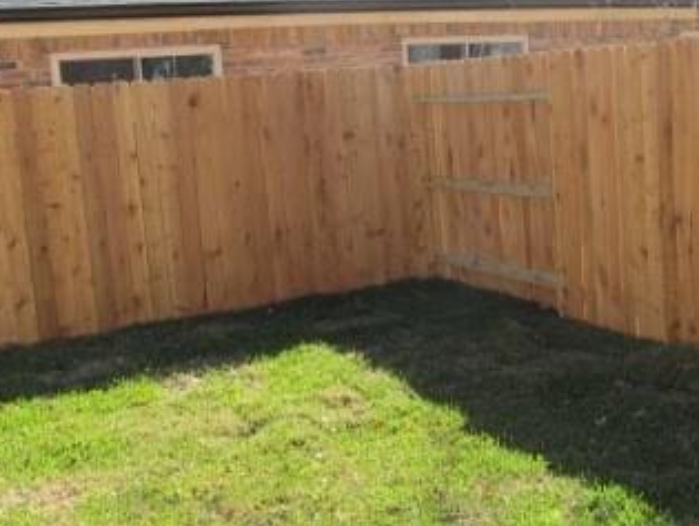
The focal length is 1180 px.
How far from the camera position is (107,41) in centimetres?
1108

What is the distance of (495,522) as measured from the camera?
4.22 metres

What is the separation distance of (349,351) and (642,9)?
8.33 metres

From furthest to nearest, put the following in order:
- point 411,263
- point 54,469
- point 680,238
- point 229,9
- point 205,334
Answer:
point 229,9, point 411,263, point 205,334, point 680,238, point 54,469

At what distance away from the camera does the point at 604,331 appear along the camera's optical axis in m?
7.05

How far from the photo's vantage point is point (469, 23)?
12.9m

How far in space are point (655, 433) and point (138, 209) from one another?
15.3 feet

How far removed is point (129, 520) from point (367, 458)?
1045 mm

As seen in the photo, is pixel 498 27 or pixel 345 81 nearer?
pixel 345 81

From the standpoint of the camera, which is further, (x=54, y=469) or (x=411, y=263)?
(x=411, y=263)

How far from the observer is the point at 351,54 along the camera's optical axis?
12.2 m

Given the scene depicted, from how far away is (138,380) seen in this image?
6963 mm

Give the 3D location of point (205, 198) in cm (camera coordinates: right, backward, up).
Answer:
(-105, -877, 47)

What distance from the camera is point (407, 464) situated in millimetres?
4972

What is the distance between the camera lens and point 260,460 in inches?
207

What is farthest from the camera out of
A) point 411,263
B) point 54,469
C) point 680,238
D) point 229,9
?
point 229,9

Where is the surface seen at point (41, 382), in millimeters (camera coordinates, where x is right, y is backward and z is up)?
(-1815, -7130, -709)

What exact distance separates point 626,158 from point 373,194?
9.88 ft

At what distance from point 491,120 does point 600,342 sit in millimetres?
2174

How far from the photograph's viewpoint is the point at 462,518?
14.2 feet

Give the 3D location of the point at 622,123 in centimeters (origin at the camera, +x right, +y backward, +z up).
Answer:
(158, -672, 81)

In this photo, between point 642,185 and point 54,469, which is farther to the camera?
point 642,185

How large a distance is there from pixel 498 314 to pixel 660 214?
5.35 feet
